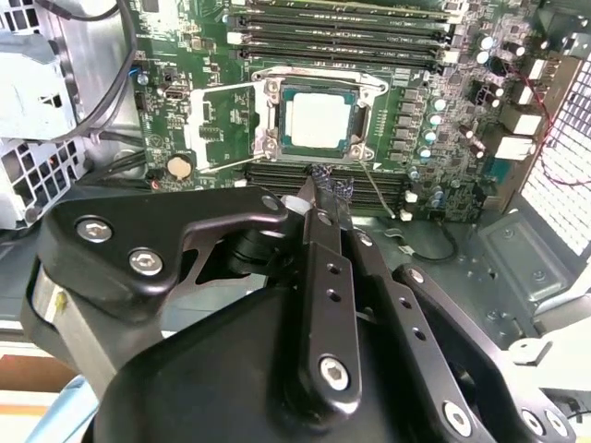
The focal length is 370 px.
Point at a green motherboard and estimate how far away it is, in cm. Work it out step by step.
Pixel: (257, 91)
Opposite edges: (138, 110), (500, 110)
Size in pixels = 500 - 138 = 362 px
Physical size ≈ 28.5 cm
Depth = focal length · physical size / size in pixels = 370 · 28.5 / 362 = 29.1 cm
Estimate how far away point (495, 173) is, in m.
0.309
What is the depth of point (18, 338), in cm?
21.9
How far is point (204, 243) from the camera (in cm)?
9.5
